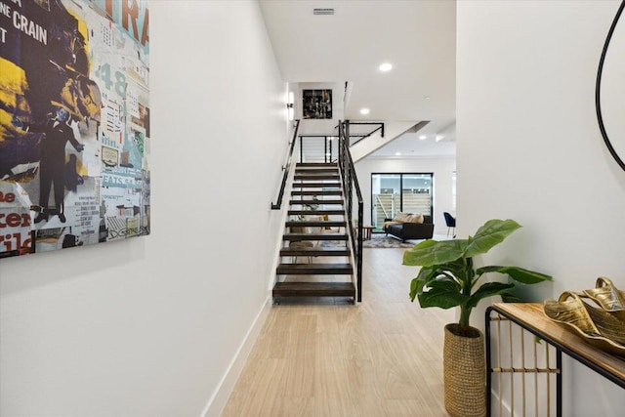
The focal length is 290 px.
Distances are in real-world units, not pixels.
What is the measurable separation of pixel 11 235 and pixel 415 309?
344 centimetres

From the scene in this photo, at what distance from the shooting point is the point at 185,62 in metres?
1.27

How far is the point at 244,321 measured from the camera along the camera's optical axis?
7.39ft

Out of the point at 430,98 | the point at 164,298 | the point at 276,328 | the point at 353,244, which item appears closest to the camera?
the point at 164,298

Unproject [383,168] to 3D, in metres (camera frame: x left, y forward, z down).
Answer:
(-2.96, 11.97, -1.67)

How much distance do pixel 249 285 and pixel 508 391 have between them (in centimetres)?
187

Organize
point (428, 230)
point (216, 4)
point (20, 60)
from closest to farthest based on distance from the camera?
point (20, 60), point (216, 4), point (428, 230)

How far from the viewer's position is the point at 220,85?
1.73 metres

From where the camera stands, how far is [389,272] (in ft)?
16.7

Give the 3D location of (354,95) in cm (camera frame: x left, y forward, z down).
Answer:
(-82, 550, -218)

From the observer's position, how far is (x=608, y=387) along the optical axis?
3.20 ft

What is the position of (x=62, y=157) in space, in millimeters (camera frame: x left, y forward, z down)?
(553, 634, -112)

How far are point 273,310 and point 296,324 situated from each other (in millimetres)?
484

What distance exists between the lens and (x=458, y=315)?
2.08 m

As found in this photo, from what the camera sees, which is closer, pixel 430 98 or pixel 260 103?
pixel 260 103

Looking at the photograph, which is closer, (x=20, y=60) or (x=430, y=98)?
(x=20, y=60)

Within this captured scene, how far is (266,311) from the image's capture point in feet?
10.0

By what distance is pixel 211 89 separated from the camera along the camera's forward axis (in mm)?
1589

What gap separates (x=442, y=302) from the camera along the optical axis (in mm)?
1484

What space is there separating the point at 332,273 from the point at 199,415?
2.34 metres

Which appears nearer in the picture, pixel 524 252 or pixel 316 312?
pixel 524 252

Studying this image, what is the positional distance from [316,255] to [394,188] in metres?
8.97

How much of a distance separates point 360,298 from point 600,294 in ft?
9.13
